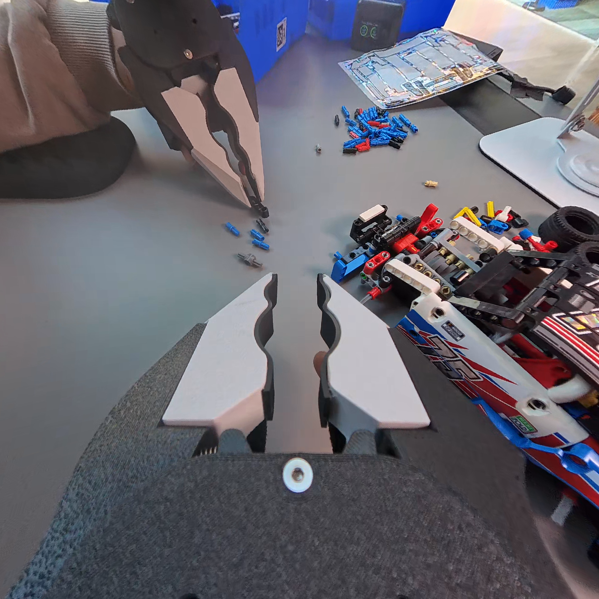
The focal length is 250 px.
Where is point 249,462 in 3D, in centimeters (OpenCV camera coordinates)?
(-1.0, 3.3, 5.1)

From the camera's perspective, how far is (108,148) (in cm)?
26.4

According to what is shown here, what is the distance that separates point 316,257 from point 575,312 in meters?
0.165

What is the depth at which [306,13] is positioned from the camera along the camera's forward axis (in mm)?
446

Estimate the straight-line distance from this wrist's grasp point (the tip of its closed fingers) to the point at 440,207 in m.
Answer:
0.201

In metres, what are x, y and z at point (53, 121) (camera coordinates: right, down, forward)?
(-0.244, -0.177, 0.249)

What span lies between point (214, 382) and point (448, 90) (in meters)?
0.485

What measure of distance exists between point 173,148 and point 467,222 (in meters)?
0.265

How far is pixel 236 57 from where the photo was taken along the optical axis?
0.204 meters

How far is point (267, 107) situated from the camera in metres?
0.343

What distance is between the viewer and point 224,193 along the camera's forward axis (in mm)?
260

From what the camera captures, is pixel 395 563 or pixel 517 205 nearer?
pixel 395 563

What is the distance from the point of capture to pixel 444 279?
0.176 meters

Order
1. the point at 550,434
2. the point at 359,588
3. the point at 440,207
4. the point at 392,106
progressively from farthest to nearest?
the point at 392,106 > the point at 440,207 > the point at 550,434 > the point at 359,588

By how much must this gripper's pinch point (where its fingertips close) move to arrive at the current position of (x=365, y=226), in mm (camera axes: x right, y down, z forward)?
(58, -50, 67)

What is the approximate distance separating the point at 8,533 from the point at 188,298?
0.507 feet

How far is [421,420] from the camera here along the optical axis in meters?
0.063

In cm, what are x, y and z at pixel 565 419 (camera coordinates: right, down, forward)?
(13.1, 5.9, 12.4)

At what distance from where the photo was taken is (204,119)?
0.206m

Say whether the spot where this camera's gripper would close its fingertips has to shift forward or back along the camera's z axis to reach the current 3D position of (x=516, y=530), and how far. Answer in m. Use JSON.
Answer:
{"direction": "back", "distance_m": 0.107}

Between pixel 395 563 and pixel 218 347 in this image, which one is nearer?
pixel 395 563

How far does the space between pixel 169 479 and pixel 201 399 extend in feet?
0.068

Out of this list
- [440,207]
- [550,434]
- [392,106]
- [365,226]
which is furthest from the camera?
[392,106]

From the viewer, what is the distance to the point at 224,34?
0.197 m

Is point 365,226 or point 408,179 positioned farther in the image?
point 408,179

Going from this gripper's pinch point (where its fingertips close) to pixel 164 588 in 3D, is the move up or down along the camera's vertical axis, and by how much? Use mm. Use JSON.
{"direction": "down", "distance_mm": 57}

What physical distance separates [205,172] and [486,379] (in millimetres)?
309
